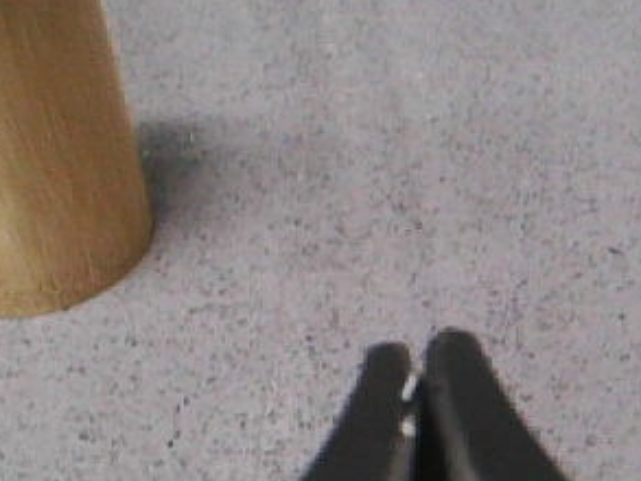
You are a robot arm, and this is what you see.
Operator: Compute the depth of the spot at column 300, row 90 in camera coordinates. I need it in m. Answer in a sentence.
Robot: In camera coordinates, the spot at column 300, row 90 has a depth of 0.496 metres.
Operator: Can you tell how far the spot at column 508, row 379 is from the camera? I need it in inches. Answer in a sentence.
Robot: The spot at column 508, row 379 is at a depth of 13.9 inches.
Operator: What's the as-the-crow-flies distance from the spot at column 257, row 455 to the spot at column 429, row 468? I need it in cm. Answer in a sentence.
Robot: A straight line from the spot at column 257, row 455 to the spot at column 429, row 468 would be 25.8 centimetres long.
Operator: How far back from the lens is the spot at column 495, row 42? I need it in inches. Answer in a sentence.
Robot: The depth of the spot at column 495, row 42 is 20.1 inches.
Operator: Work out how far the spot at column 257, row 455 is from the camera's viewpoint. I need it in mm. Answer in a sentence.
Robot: Along the camera's viewing axis, the spot at column 257, row 455 is 342 millimetres out.
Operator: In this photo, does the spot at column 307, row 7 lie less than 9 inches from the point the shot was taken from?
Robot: No.
